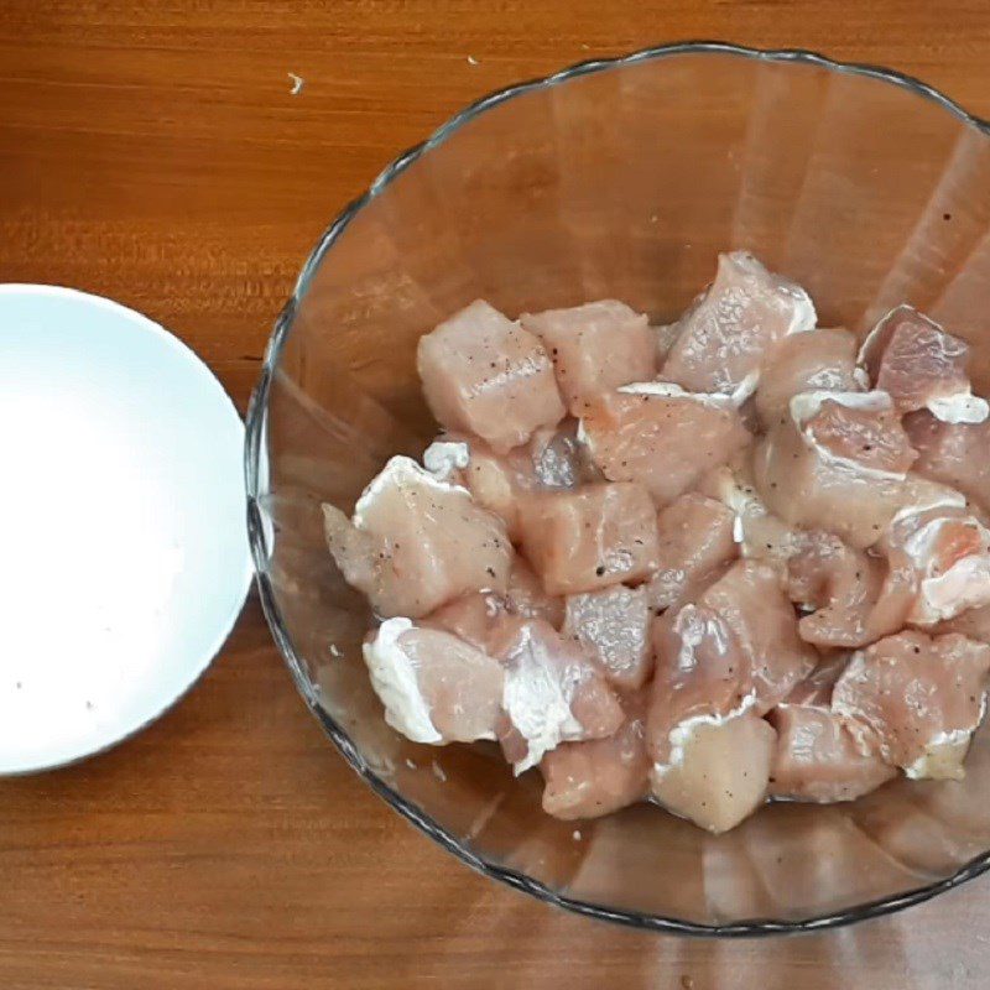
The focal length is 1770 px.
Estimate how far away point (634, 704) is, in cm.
40.9
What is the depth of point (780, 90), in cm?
42.7
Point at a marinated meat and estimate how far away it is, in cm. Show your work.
Position in the image: (417, 543)
Edge pixels: (326, 526), (511, 558)
Span in the image = sqrt((511 - 326)^2 + (558 - 526)^2) = 188 px
Physical span ≈ 4.3 cm
Distance = focal length * physical span / span in the image = 1770 * 4.3 / 188 = 40.5 cm
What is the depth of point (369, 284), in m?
0.423
